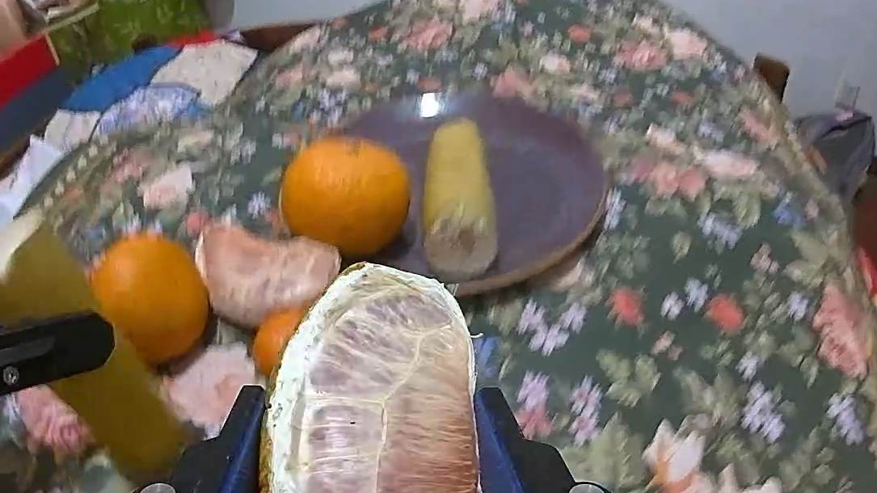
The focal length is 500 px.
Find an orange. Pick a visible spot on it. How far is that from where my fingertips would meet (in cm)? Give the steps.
Where the fingertips would meet: at (370, 418), depth ≈ 12.9 cm
Orange: at (343, 194), depth ≈ 23.7 cm
Ahead = object depth − fingertip depth = 23.7 − 12.9 = 10.8 cm
Right of the fingertips ≈ -1.2 cm
Down from the fingertips ≈ -7.7 cm
Distance = √(ahead² + right² + down²) = √(10.8² + (-1.2)² + (-7.7)²) = 13.3 cm
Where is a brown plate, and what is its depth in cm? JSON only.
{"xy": [545, 168], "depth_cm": 28.7}
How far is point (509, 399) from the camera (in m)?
0.192
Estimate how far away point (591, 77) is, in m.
0.452
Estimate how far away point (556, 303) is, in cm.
22.1
